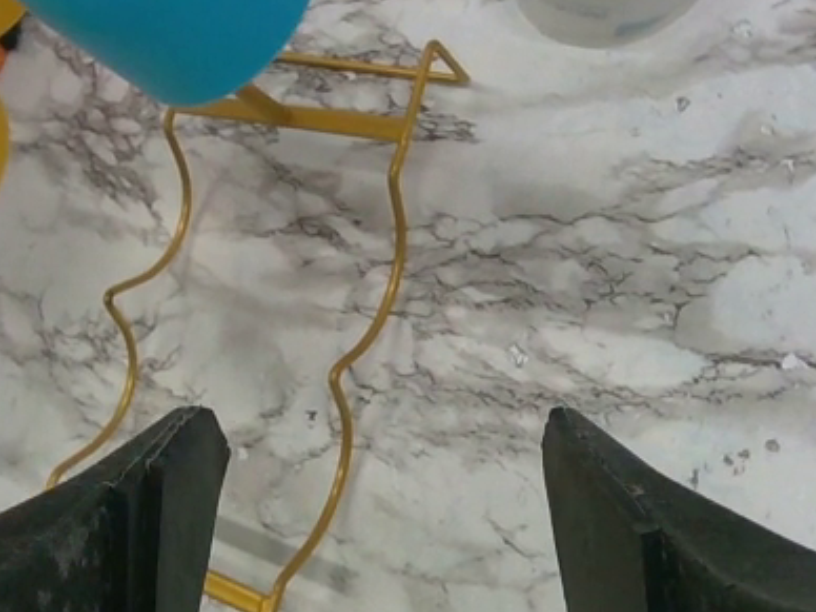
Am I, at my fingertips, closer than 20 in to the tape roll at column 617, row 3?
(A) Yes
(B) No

A

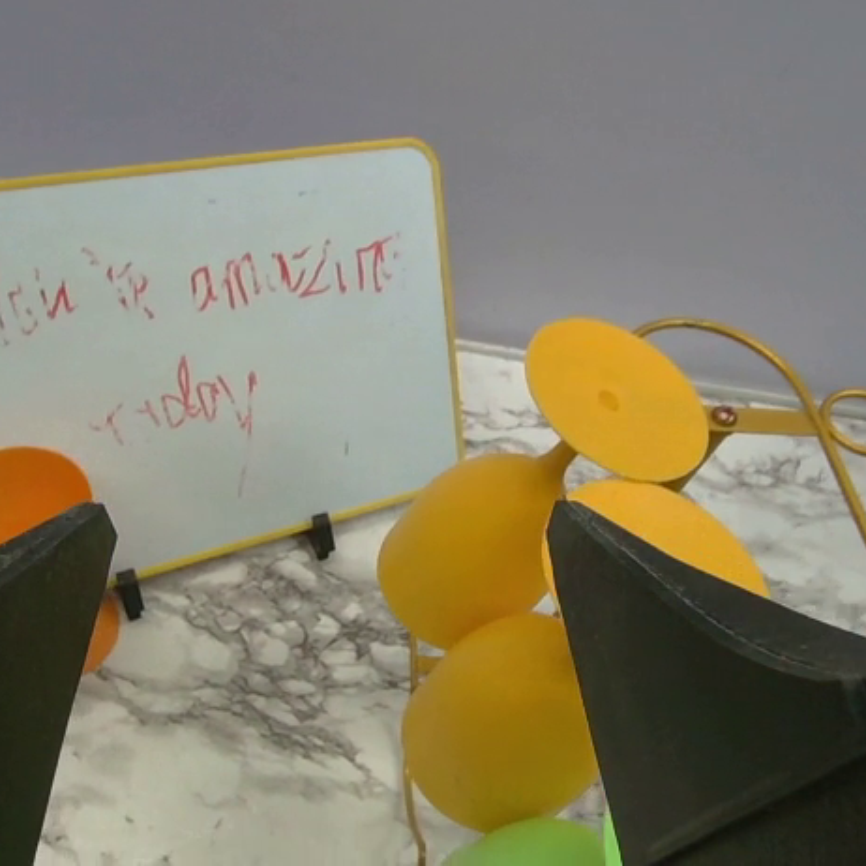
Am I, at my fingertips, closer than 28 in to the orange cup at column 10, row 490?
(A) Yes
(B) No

A

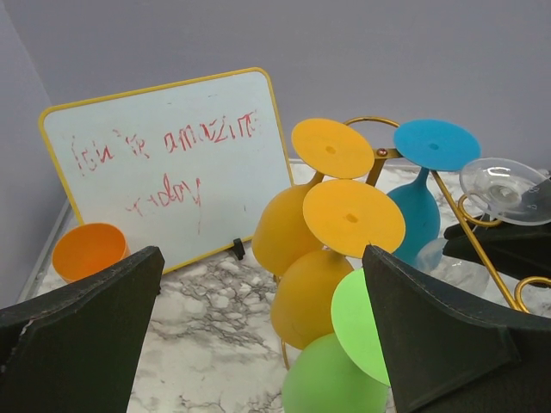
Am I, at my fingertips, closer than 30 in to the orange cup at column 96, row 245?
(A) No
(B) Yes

B

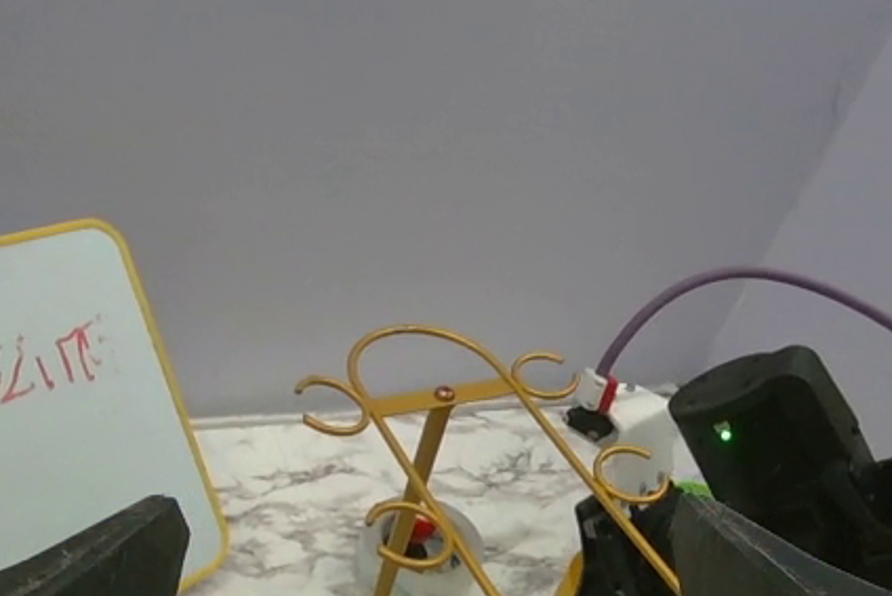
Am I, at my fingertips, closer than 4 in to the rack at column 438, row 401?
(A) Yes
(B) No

B

